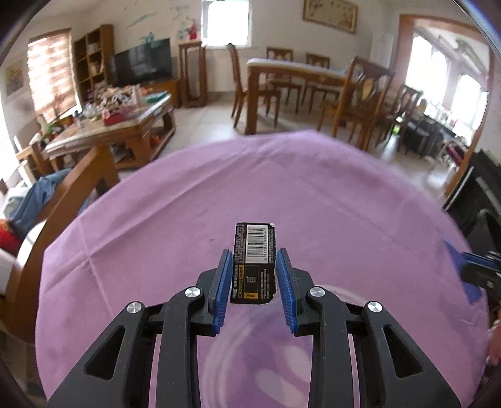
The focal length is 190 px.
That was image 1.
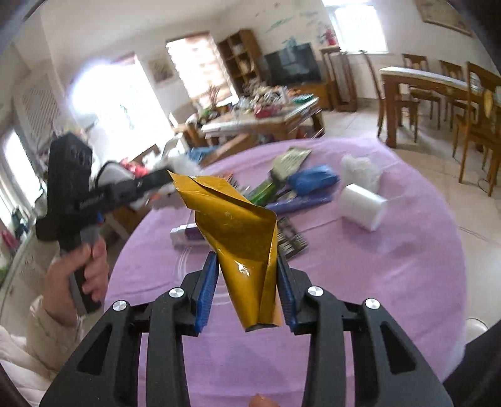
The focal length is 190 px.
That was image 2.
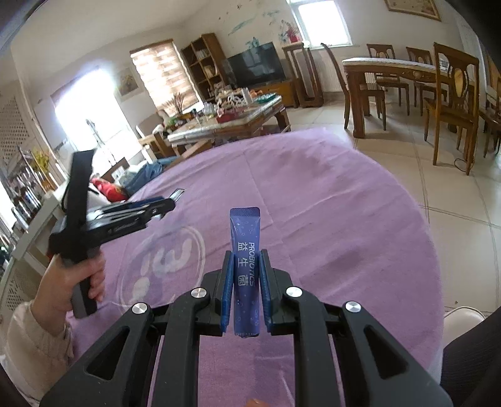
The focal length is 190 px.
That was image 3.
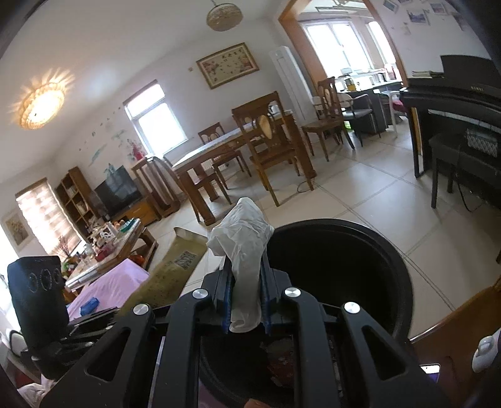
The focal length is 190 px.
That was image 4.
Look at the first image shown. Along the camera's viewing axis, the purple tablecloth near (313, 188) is 0.231 m out.
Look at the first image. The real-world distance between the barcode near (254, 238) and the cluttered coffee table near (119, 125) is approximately 1.577 m.
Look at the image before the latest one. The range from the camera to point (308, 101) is 2.578 m.
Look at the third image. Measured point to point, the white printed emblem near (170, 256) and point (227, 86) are 4.054 m apart.
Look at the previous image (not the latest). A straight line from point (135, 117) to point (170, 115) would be 0.716 m long.
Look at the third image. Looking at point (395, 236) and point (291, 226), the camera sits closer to point (395, 236).
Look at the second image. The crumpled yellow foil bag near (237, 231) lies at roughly 0.117 m from the camera.
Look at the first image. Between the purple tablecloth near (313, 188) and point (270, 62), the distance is 1.762 m.
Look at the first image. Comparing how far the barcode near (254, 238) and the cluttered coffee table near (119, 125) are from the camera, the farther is the cluttered coffee table.
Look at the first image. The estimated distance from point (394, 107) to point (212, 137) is 2.481 m.
